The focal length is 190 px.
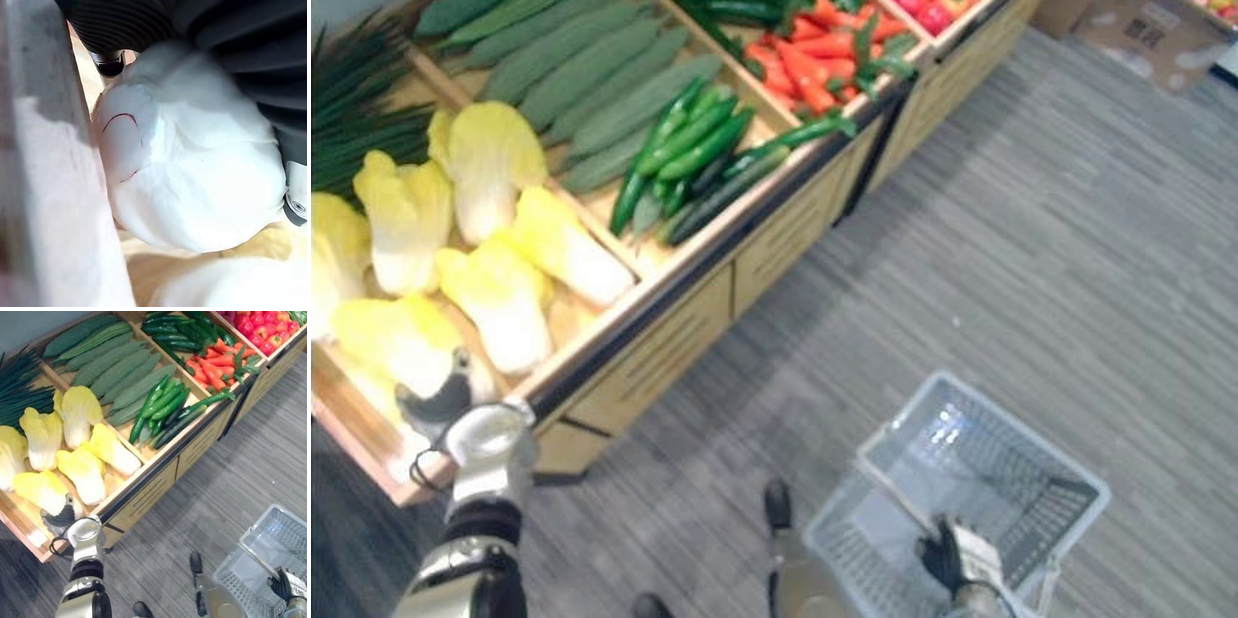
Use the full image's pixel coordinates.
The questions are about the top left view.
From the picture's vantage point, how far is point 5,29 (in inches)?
2.77

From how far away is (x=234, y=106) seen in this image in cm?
6.0

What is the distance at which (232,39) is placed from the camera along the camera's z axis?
50 millimetres

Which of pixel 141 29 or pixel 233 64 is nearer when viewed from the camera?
pixel 233 64

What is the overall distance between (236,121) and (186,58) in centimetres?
2.7

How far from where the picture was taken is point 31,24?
0.07m

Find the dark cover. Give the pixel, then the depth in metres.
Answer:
[253,77], 0.053 metres

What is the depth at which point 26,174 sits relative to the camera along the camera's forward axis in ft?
0.18

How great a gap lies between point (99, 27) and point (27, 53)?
0.106 feet

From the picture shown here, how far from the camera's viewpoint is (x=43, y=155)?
0.192ft

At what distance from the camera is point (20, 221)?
0.173ft

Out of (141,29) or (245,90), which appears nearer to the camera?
(245,90)

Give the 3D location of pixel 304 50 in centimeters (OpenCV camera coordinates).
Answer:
(3.2, -2.2, 3.8)

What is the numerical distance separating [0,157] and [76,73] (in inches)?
1.43

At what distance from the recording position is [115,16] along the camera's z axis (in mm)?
77

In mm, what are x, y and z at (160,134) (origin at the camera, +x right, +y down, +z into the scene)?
(3, -6, 66)

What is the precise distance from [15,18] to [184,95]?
0.204 ft
